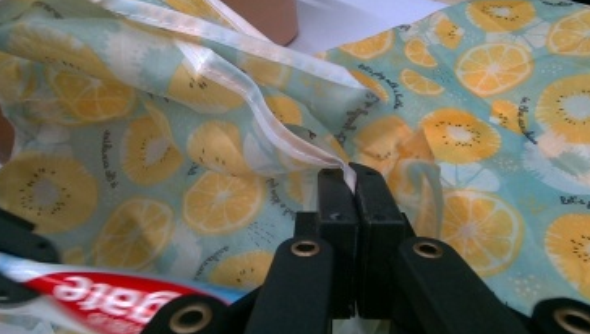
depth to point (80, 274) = 0.123 m
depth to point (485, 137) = 0.210 m
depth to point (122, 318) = 0.111 m
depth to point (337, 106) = 0.154 m
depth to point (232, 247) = 0.192 m
